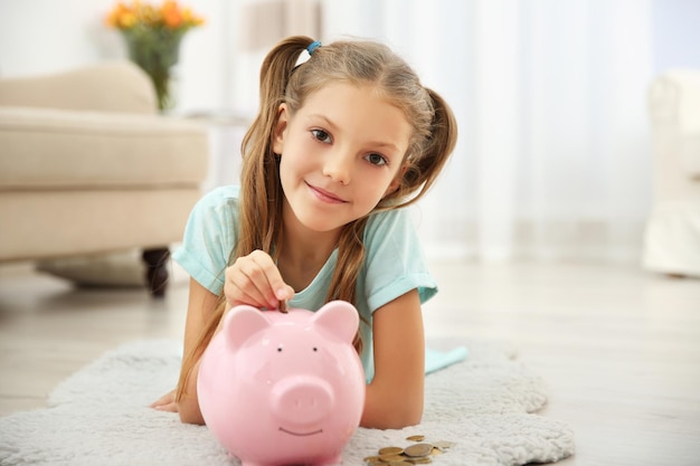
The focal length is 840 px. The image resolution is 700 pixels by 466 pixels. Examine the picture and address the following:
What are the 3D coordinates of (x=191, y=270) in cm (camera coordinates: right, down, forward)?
(-22, 5, 114)

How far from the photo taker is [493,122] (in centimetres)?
338

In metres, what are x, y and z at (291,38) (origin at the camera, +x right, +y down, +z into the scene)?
(-0.08, -0.28, 1.19)

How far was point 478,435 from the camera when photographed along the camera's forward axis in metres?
1.03

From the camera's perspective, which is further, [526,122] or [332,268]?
[526,122]

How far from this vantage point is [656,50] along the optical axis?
3336 mm

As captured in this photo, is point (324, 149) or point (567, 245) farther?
point (567, 245)

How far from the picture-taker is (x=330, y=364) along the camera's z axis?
85 cm

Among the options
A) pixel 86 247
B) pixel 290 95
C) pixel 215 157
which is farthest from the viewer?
pixel 215 157

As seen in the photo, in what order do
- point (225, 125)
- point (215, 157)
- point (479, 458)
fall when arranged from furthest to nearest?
point (215, 157) → point (225, 125) → point (479, 458)

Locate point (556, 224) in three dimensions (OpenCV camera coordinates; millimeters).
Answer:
(828, -36, 3369)

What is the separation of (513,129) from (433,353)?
79.0 inches

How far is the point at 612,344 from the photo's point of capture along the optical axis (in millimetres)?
1711

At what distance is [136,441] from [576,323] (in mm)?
1244

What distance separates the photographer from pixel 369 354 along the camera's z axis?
1.28 m

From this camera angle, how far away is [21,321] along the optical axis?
2012mm

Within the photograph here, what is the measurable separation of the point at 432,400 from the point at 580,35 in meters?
2.39

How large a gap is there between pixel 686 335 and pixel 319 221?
3.51ft

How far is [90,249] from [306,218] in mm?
1201

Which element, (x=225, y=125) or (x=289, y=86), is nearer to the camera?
(x=289, y=86)

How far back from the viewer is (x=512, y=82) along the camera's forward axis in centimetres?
335

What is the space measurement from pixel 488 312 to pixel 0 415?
1.29 meters

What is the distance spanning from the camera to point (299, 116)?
110 centimetres
